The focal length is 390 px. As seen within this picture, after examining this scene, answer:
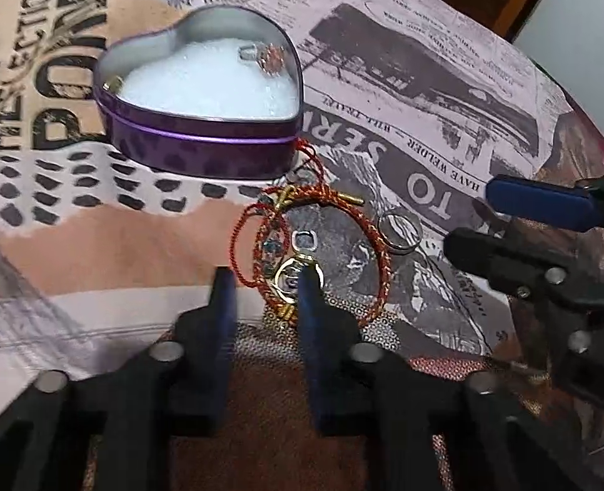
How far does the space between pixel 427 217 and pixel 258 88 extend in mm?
99

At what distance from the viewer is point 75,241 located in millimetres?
117

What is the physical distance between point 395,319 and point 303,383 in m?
0.04

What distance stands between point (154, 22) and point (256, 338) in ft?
0.64

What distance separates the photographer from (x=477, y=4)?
150.0 centimetres

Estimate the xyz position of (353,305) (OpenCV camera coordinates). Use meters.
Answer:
(0.020, 0.023, 0.147)

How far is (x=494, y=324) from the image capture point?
0.15 metres

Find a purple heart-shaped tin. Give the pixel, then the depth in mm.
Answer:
(199, 146), 148 mm

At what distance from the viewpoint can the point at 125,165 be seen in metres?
0.16

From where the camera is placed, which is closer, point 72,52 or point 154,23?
point 72,52

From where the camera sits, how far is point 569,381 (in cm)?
8.1

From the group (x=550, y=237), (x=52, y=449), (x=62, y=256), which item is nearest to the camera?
(x=52, y=449)

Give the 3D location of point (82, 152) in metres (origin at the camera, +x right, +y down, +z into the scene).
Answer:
(-0.098, -0.039, 0.148)

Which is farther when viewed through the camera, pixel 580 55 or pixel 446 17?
pixel 580 55

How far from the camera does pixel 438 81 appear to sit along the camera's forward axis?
0.22 m

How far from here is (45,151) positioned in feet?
0.47

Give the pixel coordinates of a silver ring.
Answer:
(399, 231)

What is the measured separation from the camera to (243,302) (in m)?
0.14

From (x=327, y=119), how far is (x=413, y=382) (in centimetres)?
14.8
